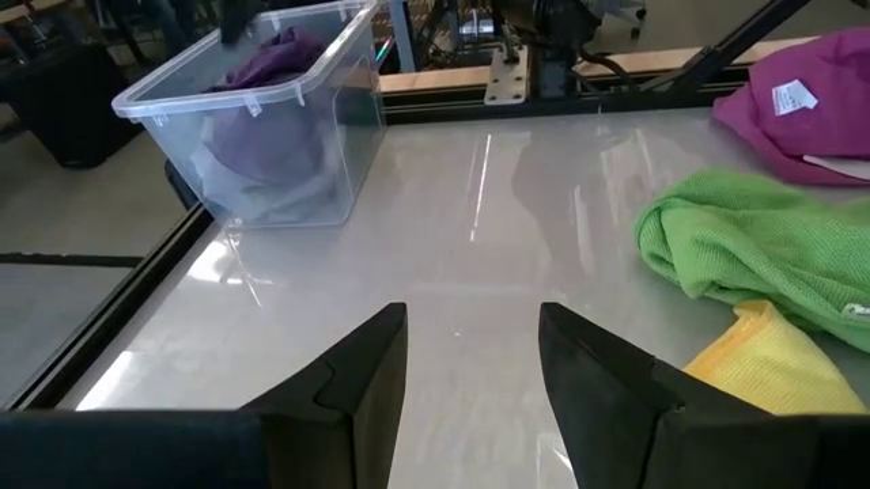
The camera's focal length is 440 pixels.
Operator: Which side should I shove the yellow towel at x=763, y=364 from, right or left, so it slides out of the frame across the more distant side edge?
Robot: Right
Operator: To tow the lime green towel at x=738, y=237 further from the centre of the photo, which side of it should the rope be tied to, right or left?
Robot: Right
